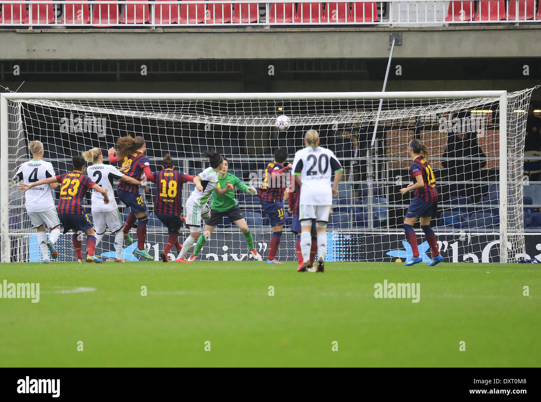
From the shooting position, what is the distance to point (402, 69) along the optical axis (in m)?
18.6

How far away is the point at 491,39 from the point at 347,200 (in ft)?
16.2

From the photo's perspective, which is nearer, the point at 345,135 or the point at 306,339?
the point at 306,339

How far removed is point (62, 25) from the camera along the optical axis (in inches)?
649

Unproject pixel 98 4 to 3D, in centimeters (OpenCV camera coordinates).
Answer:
(-433, -495, 1673)

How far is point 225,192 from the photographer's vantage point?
10400 mm

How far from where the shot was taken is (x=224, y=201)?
415 inches

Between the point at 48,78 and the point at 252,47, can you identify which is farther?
the point at 48,78

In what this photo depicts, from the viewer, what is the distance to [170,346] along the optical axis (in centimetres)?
364

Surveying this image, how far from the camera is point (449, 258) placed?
14243 mm

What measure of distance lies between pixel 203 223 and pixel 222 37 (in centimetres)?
436

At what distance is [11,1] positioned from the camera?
16.0 meters

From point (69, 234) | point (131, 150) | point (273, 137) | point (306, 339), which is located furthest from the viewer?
point (273, 137)

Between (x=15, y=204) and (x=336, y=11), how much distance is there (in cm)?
896

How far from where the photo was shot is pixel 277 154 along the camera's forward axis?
10.8 m

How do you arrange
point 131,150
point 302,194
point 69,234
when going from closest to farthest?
point 302,194, point 131,150, point 69,234

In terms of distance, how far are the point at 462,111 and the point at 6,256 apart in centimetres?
1203

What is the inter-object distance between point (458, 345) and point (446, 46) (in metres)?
12.8

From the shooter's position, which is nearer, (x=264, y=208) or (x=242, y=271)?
(x=242, y=271)

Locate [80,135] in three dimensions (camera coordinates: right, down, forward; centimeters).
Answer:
(-546, -189, 1907)

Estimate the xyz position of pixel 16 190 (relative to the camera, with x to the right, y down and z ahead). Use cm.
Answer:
(-453, -18, 1186)

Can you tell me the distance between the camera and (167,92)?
61.4 ft

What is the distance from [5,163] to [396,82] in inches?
419
